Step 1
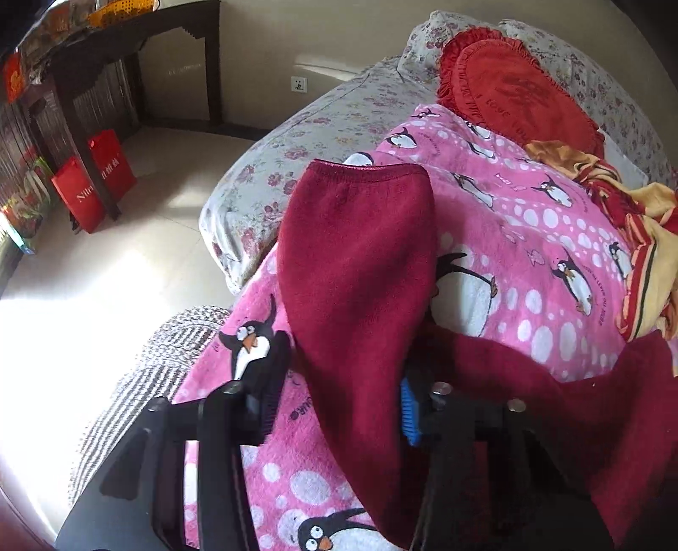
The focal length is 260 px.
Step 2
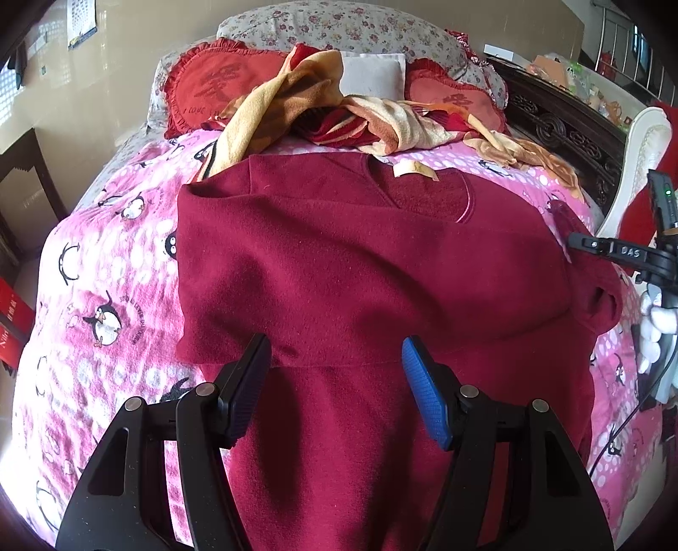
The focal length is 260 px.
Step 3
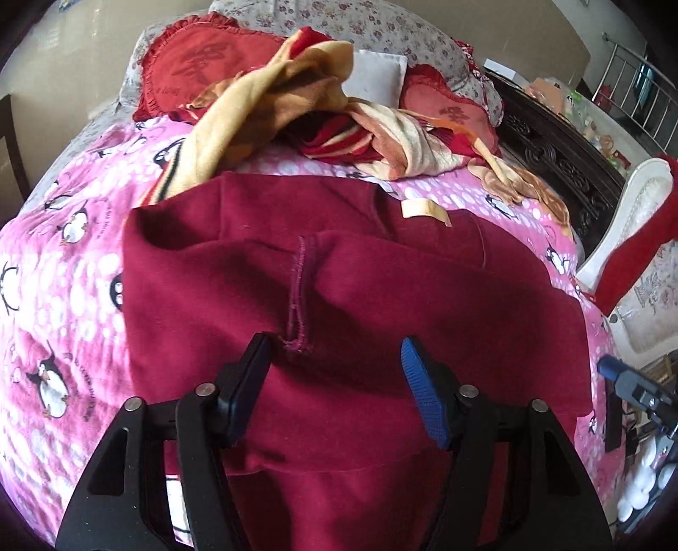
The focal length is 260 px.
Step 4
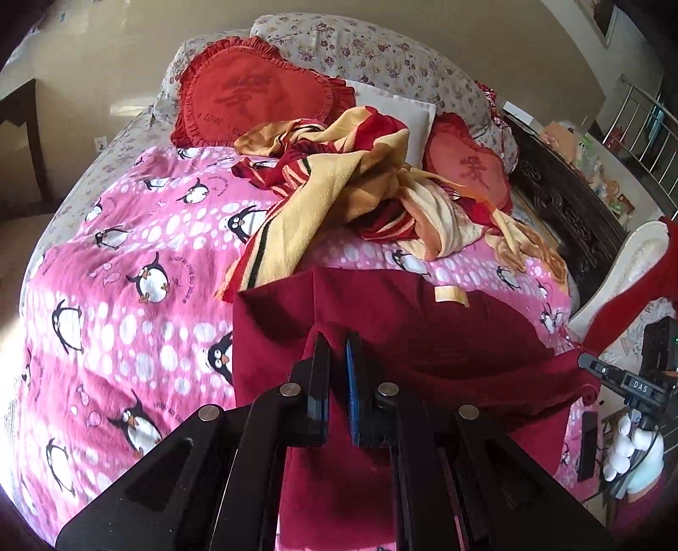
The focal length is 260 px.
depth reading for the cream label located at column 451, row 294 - 27.1 cm
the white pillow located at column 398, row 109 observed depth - 58.4 cm
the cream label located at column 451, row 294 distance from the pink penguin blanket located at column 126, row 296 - 32.7 cm
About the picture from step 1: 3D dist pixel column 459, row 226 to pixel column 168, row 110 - 186.9 cm
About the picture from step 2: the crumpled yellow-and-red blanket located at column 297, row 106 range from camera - 23.3 cm
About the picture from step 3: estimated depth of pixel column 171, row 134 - 20.2 cm
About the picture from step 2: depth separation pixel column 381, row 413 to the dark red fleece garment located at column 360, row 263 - 3.6 cm
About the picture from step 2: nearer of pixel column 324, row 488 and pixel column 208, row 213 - Pixel column 324, row 488
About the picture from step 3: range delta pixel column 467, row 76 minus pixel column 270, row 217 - 50.3 cm
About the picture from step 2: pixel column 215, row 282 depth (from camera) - 16.8 cm
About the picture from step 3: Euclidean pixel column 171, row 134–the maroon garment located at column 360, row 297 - 25.1 cm
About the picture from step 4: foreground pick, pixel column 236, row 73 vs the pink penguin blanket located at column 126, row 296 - The pink penguin blanket located at column 126, row 296
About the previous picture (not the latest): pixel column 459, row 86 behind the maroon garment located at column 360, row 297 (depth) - 54.0 cm
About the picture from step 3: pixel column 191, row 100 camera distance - 37.3 cm
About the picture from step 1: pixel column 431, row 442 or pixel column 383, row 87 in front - Pixel column 431, row 442
